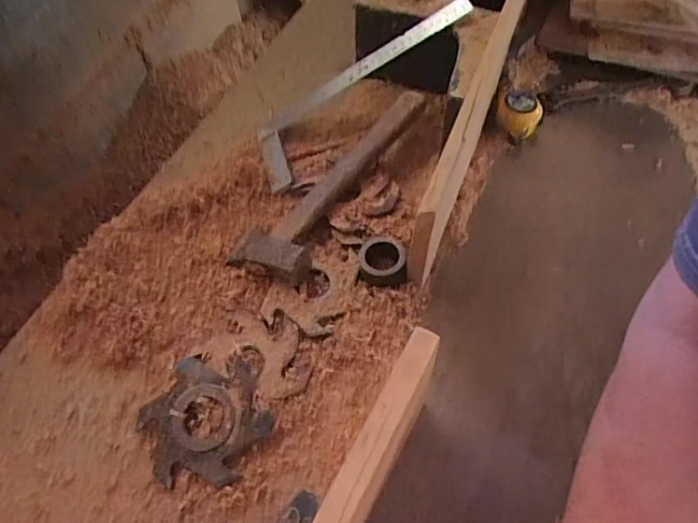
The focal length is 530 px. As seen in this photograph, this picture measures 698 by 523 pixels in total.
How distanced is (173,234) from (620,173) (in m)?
0.531

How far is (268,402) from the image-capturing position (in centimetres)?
47.0

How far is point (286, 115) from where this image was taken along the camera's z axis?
2.329 feet

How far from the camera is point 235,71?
1.507 meters

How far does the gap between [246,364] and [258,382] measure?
0.074ft

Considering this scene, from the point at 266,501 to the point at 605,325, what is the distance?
1.192ft

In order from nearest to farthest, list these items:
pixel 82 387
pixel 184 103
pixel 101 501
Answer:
pixel 101 501 → pixel 82 387 → pixel 184 103

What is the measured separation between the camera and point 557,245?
0.598m

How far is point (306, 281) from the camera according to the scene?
1.778ft

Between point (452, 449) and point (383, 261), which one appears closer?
point (452, 449)

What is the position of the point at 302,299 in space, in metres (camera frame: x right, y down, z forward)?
(-0.046, 0.038, 0.529)

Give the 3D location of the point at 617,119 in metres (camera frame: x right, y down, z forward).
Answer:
(0.341, -0.181, 0.676)

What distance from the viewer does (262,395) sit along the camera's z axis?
1.546 ft

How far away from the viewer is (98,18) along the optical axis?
1.207 metres

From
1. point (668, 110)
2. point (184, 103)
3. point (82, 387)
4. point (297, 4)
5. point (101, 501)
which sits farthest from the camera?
point (297, 4)

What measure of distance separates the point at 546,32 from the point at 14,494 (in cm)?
78.6

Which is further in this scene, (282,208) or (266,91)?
(266,91)

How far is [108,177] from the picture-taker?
1251 millimetres

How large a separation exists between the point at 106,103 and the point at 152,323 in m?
0.944

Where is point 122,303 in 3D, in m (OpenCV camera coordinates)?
(-0.222, 0.042, 0.522)

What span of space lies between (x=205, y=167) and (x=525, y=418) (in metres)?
0.436

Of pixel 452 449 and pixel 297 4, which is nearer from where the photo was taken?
pixel 452 449

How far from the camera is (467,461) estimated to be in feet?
1.491
